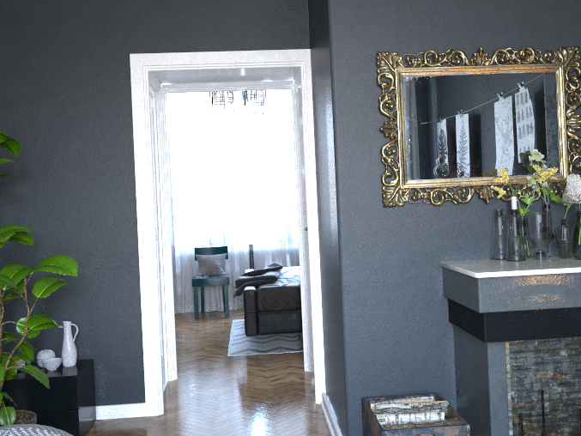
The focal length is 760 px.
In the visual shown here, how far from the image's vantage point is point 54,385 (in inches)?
170

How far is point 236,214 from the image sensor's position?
939cm

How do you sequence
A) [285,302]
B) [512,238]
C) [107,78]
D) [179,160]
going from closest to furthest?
1. [512,238]
2. [107,78]
3. [285,302]
4. [179,160]

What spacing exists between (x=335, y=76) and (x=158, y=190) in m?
2.33

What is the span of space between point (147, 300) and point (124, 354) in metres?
0.37

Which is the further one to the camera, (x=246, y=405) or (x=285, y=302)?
(x=285, y=302)

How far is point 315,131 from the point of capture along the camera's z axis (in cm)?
476

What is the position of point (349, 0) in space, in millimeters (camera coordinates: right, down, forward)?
(294, -1081, 3752)

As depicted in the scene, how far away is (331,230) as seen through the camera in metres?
4.08

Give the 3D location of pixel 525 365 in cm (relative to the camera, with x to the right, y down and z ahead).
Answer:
(118, 74, 379)

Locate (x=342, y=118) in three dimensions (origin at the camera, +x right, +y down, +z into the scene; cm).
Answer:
(26, -49, 376)

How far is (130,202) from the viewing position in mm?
4840

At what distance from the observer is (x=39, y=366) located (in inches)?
182

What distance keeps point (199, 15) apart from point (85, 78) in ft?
2.70

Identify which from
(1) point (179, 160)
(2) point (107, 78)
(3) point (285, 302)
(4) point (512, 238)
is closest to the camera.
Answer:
(4) point (512, 238)

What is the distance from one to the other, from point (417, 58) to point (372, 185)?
671 millimetres

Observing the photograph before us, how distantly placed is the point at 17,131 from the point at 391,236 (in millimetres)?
2505

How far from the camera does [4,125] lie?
479 centimetres

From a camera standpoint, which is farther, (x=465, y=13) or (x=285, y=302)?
(x=285, y=302)

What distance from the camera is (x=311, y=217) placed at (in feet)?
16.0

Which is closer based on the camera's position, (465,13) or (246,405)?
(465,13)

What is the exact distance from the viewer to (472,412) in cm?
354

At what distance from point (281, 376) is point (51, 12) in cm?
301
